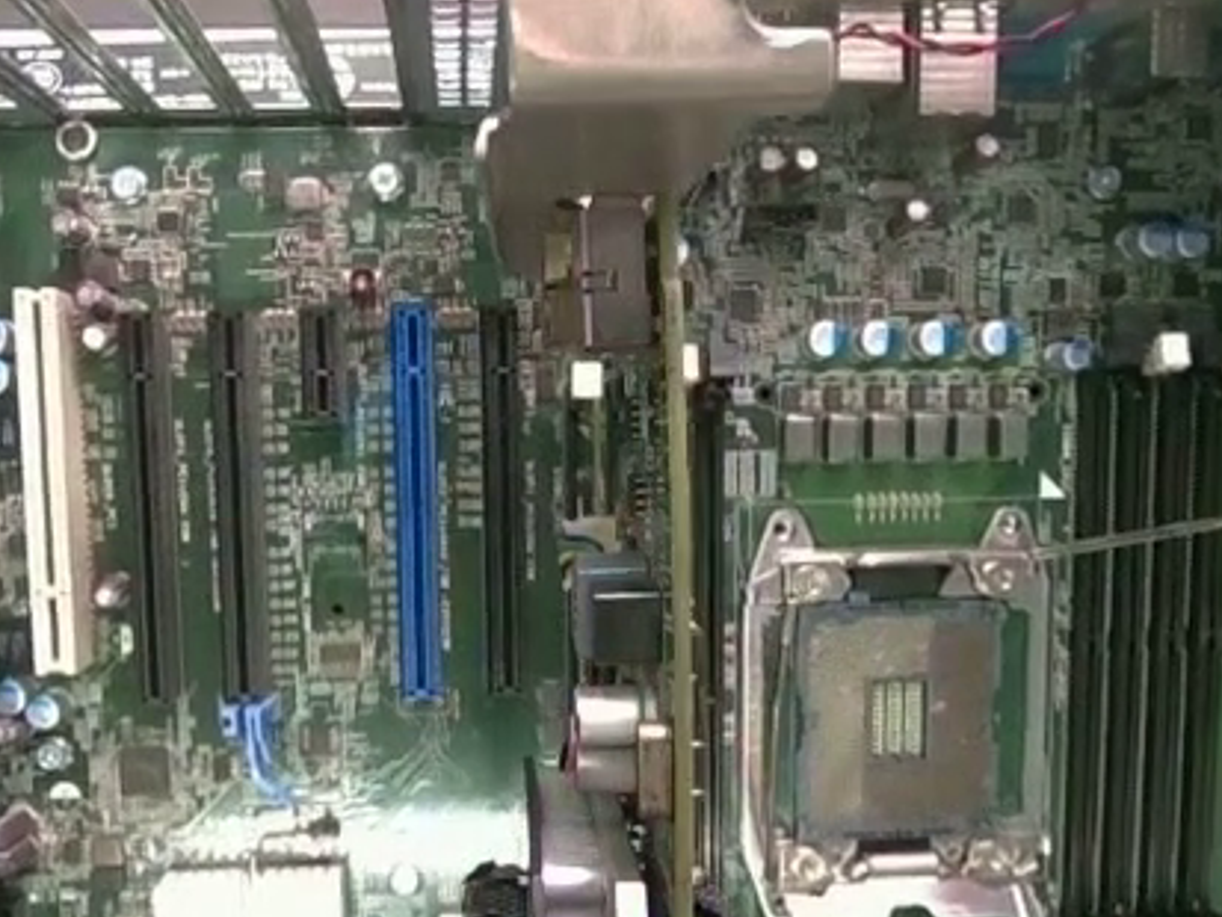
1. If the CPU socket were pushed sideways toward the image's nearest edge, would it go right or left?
right
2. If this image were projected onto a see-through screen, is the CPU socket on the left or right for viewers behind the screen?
left
